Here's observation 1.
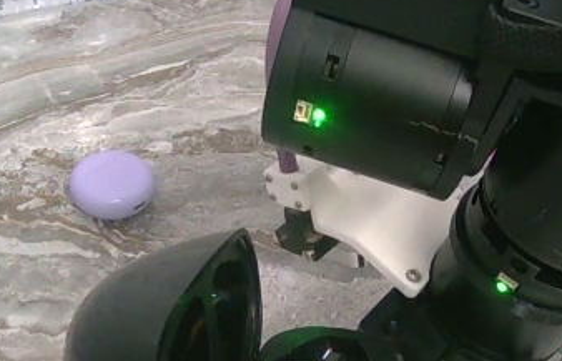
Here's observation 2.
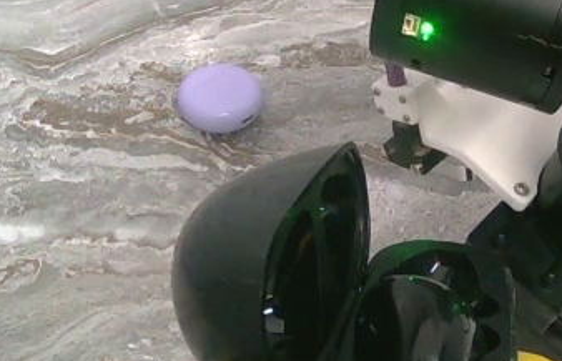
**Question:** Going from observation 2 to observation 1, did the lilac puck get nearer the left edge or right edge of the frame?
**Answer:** left edge

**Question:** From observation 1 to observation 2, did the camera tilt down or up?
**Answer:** down

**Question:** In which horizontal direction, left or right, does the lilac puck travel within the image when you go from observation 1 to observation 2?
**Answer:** right

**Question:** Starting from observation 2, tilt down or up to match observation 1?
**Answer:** up

